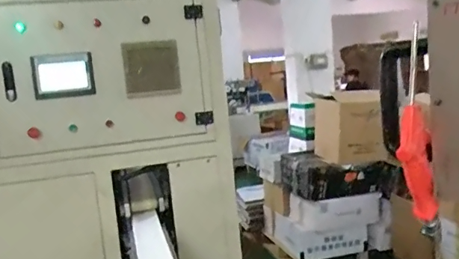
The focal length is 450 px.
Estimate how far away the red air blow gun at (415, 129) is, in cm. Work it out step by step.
Endpoints: (414, 22), (435, 236)
True span ~ 23.3 cm
Span in pixels = sqrt((435 - 414)**2 + (236 - 22)**2) = 215 px
Depth = focal length * true span / span in pixels = 450 * 23.3 / 215 = 48.8 cm
